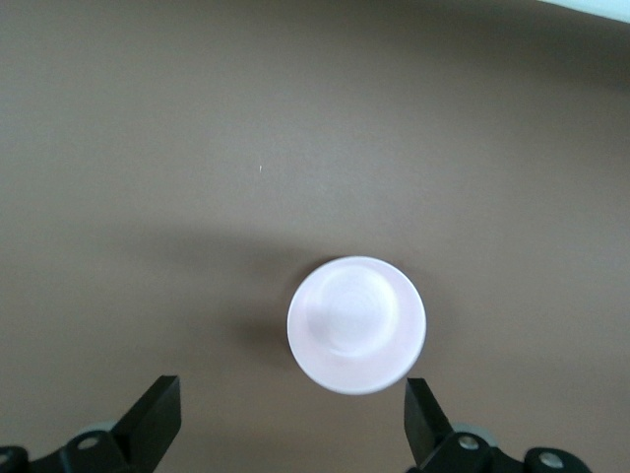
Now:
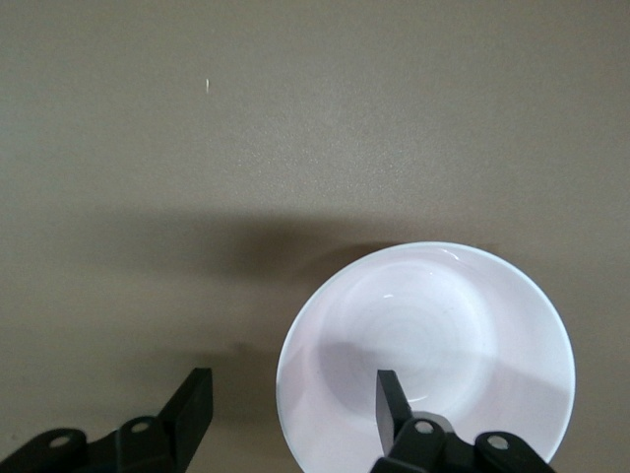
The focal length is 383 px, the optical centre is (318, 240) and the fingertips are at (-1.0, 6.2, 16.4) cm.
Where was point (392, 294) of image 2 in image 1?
[346, 283]
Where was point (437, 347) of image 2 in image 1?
[369, 312]
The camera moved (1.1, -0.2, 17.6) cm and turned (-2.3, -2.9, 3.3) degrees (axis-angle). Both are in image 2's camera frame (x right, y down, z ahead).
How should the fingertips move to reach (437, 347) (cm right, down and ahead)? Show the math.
Same point in image 1: (369, 312)
Lens distortion: small
Corrected for the turn = (369, 312) rotated by (2.3, 2.9, -3.3) degrees = (392, 293)
Shift in y = 293 − 347 = -54 px
Pixels from centre = 293 − 240 = 53 px
Depth = (focal length × move down − pixels from centre × move ahead) / shift = (383 × (-0.2) − 53 × 17.6) / (-54) = (-76.6 − 932.8) / (-54) = -1009.4 / (-54) = 18.7 cm
Right of the camera = (x − centre x) × depth / focal length = (437 − 318) × 18.7 / 383 = 5.8 cm
Down from the camera = (y − centre y) × depth / focal length = (347 − 240) × 18.7 / 383 = 5.2 cm
Offset = (right, down, depth) − fingertips = (5.8, 5.2, 18.7) − (-1.0, 6.2, 16.4) = (6.8, -1.0, 2.3) cm
Would the fingertips close on that exact spot? no
